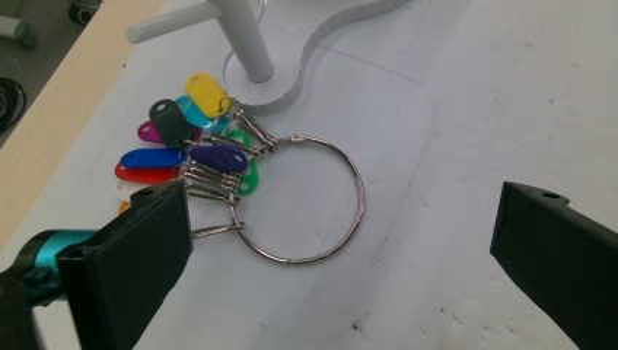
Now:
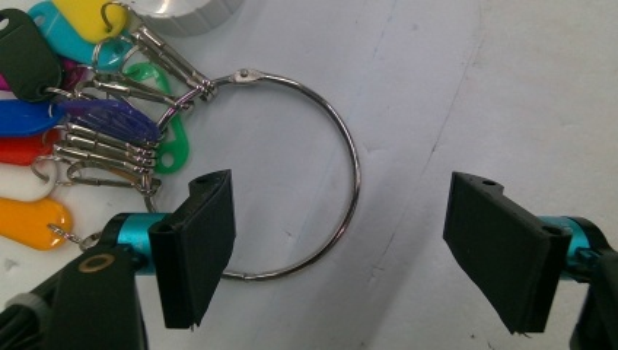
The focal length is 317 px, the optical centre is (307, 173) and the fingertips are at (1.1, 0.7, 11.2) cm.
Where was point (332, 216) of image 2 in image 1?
[346, 224]
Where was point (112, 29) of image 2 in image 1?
[222, 111]
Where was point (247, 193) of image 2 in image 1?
[292, 208]
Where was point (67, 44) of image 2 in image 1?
[195, 118]
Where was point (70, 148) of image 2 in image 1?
[191, 174]
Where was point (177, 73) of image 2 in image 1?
[256, 135]
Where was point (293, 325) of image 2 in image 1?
[319, 298]
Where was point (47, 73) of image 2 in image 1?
[183, 133]
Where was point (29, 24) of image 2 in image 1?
[175, 107]
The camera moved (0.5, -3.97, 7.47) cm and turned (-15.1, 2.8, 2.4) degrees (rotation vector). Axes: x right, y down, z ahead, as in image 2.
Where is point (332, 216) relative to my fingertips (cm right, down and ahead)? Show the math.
Same point in image 1: (346, 224)
Lens distortion: small
Without the rotation = (346, 224) rotated by (15.1, -2.8, -2.4) degrees = (330, 139)
Parallax in y = 139 − 216 = -77 px
Pixels from centre = 139 − 173 = -34 px
Depth = (focal length × move down − pixels from centre × move ahead) / parallax = (317 × (-3.97) − (-34) × 7.47) / (-77) = (-1258.49 − (-253.98)) / (-77) = -1004.51 / (-77) = 13.0 cm
Right of the camera = (x − centre x) × depth / focal length = (332 − 307) × 13.0 / 317 = 1.0 cm
Down from the camera = (y − centre y) × depth / focal length = (216 − 173) × 13.0 / 317 = 1.8 cm
From the fingertips = (right, down, depth) − fingertips = (1.0, 1.8, 13.0) − (1.1, 0.7, 11.2) = (-0.1, 1.1, 1.8) cm
Would the fingertips close on that exact spot? maybe
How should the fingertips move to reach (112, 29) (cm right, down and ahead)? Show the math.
Same point in image 1: (222, 111)
Lens distortion: small
Without the rotation = (222, 111) rotated by (15.1, -2.8, -2.4) degrees = (192, 20)
Parallax in x = 192 − 112 = 80 px
Pixels from centre = 192 − 307 = -115 px
Depth = (focal length × move right − pixels from centre × move ahead) / parallax = (317 × 0.5 − (-115) × 7.47) / 80 = (158.5 − (-859.05)) / 80 = 1017.55 / 80 = 12.7 cm
Right of the camera ≈ -7.9 cm
Down from the camera ≈ -5.9 cm
From the fingertips = (right, down, depth) − fingertips = (-7.9, -5.9, 12.7) − (1.1, 0.7, 11.2) = (-9.0, -6.6, 1.5) cm
Would the fingertips close on that exact spot? no
